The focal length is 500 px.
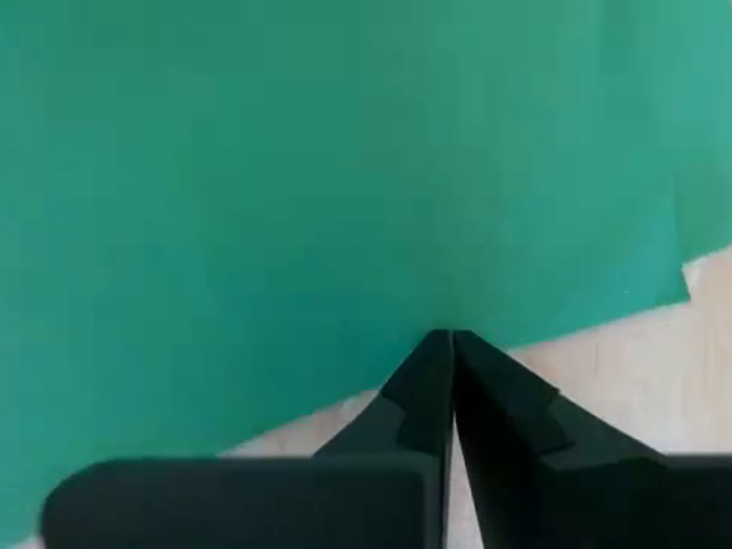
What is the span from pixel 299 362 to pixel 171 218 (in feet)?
0.13

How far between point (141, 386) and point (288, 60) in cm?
7.7

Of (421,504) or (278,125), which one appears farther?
(278,125)

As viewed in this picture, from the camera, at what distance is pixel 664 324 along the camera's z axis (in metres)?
0.12

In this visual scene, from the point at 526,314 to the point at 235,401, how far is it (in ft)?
0.23

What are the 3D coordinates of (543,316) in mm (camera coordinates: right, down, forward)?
(43, 10, 116)

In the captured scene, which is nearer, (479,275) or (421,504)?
(421,504)

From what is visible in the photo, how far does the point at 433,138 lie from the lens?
0.11 meters

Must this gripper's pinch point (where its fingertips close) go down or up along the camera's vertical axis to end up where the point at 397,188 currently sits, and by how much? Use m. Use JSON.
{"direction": "up", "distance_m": 0.038}

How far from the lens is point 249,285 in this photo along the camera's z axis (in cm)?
11.0

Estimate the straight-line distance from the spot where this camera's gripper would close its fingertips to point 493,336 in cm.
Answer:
1.3

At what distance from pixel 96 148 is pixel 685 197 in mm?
136

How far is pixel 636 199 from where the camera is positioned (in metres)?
0.12

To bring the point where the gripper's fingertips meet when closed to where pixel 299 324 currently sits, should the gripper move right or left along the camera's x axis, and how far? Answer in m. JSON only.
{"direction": "left", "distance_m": 0.035}

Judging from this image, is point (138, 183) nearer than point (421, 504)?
No

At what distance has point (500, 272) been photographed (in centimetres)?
11.4

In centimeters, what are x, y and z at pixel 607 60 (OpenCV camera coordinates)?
(5.8, -5.2, 11.4)

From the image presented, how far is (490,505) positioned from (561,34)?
0.10 meters

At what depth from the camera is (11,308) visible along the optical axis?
0.351ft

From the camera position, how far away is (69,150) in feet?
0.35

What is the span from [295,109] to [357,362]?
0.06 metres

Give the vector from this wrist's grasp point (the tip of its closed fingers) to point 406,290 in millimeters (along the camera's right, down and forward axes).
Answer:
(-11, -15, 5)

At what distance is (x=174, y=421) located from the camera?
0.363 feet

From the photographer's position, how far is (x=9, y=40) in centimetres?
10.4

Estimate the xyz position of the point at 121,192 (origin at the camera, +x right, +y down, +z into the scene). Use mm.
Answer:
(-51, -17, 107)
